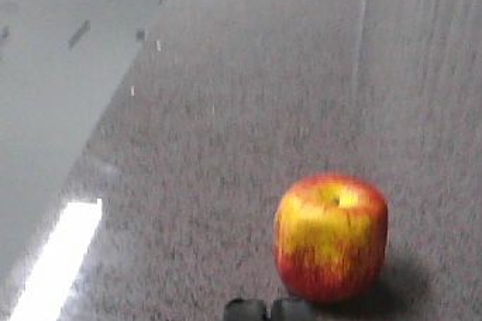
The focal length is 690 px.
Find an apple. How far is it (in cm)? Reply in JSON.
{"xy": [331, 213], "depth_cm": 38.4}
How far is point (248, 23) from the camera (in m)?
0.84
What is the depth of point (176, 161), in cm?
55.5
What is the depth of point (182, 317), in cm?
40.3
